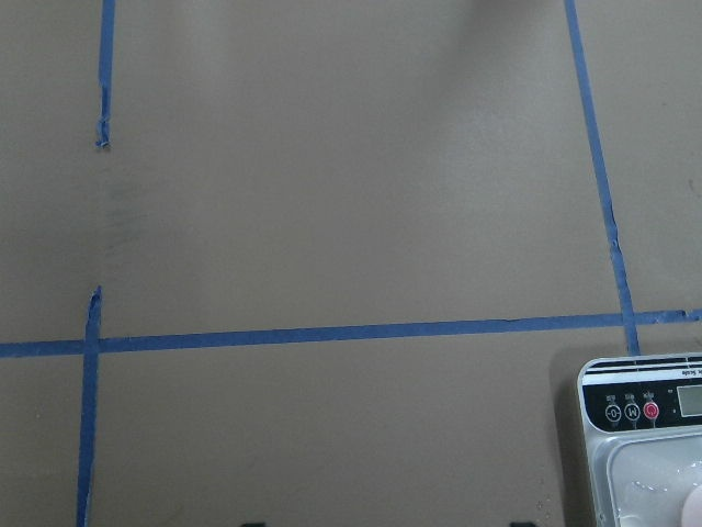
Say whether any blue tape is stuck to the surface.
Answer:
Yes, strips of blue tape are stuck to the surface.
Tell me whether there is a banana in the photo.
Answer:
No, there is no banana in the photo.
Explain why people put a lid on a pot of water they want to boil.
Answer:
A lid traps heat and steam, so the water boils sooner.
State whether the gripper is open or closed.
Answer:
It isn't clear, because only two small dark tips that may be the gripper's show at the bottom edge, though they are apart, which would suggest it is open.
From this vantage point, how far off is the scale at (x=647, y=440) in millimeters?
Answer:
345 millimetres
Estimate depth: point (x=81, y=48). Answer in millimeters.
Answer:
397 millimetres
